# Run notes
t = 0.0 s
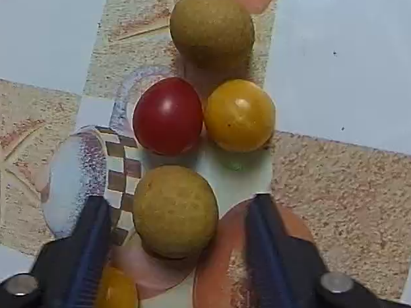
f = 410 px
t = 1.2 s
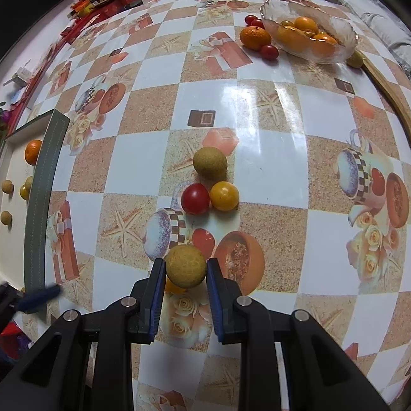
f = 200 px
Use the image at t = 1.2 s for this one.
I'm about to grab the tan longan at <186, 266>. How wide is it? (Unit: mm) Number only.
24
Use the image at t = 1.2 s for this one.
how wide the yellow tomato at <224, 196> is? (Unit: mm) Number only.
21
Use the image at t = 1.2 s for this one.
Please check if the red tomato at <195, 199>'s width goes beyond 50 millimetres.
No
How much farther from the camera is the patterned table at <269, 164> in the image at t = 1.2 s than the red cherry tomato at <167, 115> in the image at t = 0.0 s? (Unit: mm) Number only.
24
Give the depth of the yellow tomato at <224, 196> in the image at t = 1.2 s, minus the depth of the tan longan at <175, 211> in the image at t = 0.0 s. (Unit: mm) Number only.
25
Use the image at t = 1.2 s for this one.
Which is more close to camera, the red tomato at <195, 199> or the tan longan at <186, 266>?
tan longan
